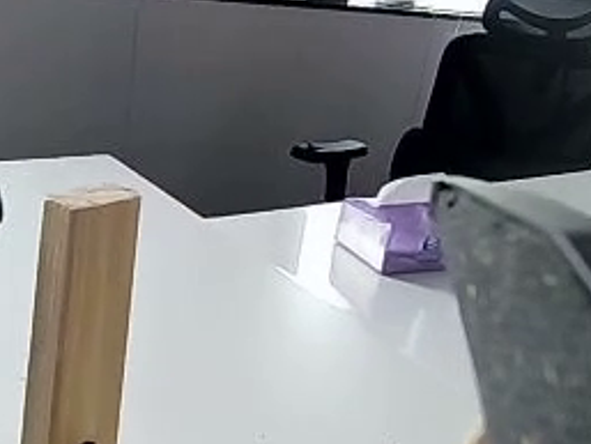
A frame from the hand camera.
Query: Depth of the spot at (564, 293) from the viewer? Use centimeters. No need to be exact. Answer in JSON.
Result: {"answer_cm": 7}
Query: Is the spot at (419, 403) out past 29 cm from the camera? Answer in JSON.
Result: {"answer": true}
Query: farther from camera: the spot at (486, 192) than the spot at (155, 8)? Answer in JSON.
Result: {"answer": false}
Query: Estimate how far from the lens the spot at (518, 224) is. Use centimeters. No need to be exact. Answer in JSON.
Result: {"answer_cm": 8}
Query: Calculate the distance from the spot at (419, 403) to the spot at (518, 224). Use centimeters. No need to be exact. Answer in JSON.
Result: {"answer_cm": 51}
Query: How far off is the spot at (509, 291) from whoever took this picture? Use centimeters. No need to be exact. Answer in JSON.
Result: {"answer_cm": 9}
